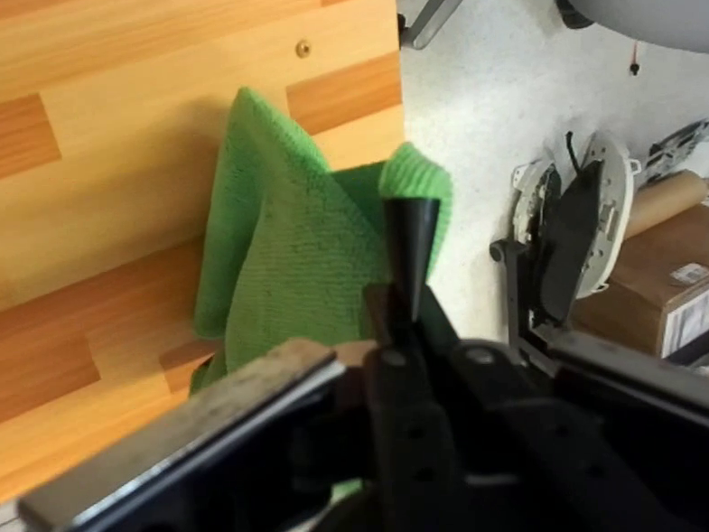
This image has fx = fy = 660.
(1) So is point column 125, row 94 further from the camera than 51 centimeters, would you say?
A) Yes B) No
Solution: B
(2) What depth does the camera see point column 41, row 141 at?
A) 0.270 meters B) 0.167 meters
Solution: A
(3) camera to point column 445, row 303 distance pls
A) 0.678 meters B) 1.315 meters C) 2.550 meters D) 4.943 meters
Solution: B
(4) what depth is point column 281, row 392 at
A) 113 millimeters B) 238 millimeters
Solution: A
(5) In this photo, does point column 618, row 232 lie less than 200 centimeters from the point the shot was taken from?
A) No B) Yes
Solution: B
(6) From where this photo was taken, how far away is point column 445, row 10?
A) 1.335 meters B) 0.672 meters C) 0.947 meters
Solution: C
